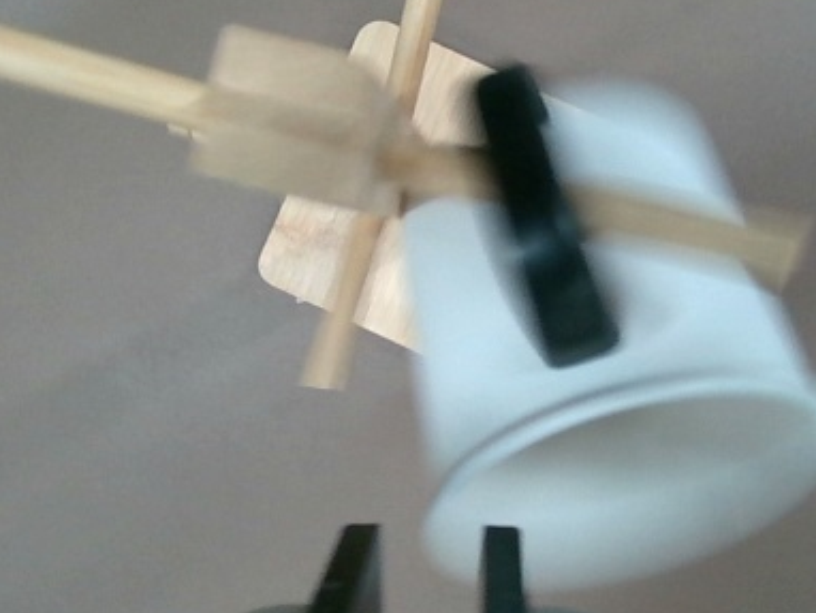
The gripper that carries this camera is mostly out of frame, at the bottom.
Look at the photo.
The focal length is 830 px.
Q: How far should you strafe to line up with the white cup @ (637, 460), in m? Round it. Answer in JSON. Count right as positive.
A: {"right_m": 0.05}
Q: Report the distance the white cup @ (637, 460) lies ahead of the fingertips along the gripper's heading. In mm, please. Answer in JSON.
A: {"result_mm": 52}
